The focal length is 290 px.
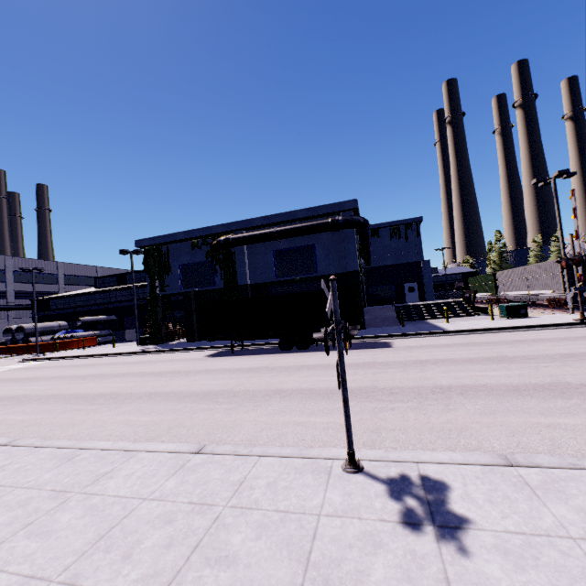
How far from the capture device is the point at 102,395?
11.7 metres

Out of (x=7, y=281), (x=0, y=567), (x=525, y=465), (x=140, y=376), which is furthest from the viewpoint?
(x=7, y=281)

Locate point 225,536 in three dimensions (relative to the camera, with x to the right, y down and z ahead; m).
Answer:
(-0.76, 2.75, 3.32)

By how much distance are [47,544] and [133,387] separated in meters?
9.83

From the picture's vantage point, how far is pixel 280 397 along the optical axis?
9.04 meters

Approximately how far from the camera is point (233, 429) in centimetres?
694

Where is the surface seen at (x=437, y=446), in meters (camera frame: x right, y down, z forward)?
(2.61, 2.77, 5.30)

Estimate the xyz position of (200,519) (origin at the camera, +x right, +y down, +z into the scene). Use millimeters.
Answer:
(-1150, 2804, 3625)

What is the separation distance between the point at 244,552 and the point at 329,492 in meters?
1.30

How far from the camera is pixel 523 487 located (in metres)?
3.62

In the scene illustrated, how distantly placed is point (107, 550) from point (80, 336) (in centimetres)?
4281

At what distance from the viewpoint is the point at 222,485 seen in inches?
169

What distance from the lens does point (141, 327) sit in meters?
43.7

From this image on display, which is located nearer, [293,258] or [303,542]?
[303,542]

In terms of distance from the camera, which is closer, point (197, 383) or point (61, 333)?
point (197, 383)

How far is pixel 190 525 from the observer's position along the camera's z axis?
11.6 ft

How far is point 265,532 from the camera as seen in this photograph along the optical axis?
331 centimetres

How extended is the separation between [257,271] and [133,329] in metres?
27.1

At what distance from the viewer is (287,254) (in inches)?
1043

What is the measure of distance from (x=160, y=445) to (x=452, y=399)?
6.91 meters

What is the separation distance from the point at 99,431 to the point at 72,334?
37.4 metres

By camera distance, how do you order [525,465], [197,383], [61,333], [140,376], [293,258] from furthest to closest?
[61,333], [293,258], [140,376], [197,383], [525,465]

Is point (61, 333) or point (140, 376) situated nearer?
point (140, 376)
